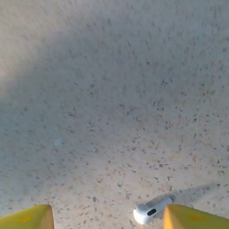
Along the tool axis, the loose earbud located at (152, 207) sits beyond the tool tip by 9 centimetres.
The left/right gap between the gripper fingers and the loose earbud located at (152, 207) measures 4 centimetres to the right.
